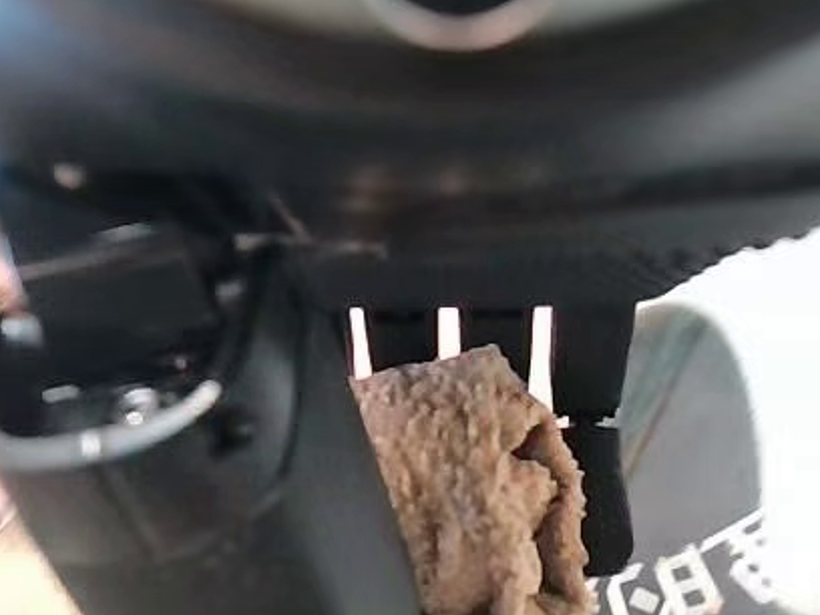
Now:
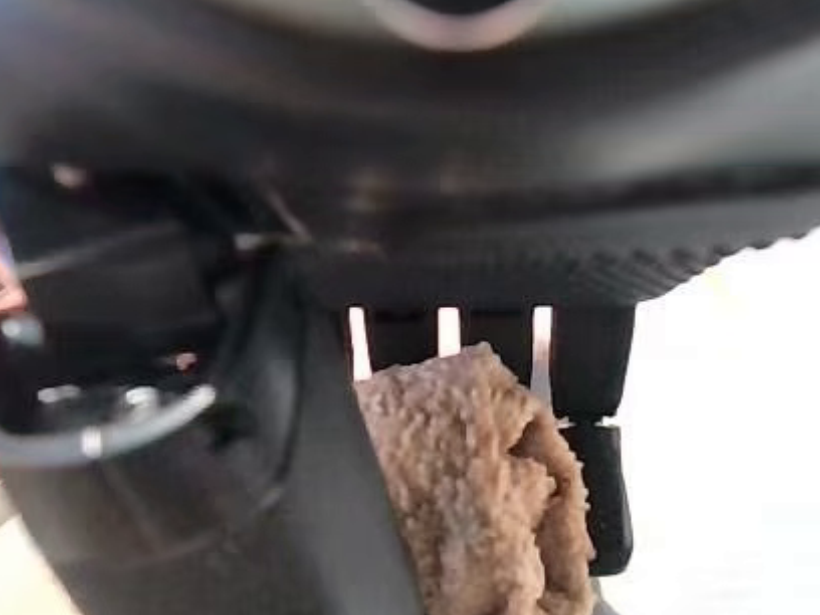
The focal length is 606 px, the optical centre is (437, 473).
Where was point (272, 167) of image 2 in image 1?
on the gripper
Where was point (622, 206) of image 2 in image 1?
on the gripper
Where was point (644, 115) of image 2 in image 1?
on the gripper
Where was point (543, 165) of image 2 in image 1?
on the gripper
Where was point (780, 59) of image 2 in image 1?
on the gripper
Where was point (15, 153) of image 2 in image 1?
on the gripper
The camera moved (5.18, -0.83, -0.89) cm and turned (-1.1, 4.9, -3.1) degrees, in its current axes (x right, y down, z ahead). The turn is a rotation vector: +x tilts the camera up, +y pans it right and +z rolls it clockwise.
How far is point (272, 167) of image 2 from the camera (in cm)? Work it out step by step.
Match in image 1: it moves with the camera, so can't triangulate
Estimated depth ≈ 4.8 cm
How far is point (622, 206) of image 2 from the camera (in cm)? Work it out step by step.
Match in image 1: it moves with the camera, so can't triangulate
Estimated depth ≈ 5.3 cm
